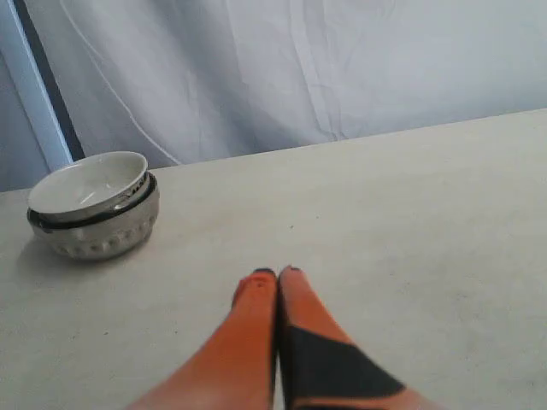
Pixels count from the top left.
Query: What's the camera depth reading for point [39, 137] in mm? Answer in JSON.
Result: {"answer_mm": 794}
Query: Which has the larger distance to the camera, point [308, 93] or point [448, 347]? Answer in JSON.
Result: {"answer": "point [308, 93]"}
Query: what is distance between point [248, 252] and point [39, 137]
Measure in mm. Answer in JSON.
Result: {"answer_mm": 554}
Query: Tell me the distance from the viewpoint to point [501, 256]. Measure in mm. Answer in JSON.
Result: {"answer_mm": 404}
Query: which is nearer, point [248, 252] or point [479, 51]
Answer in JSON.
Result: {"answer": "point [248, 252]"}
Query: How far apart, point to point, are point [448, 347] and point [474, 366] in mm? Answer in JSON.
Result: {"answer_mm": 22}
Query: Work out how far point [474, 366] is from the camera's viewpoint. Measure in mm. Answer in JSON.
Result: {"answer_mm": 303}
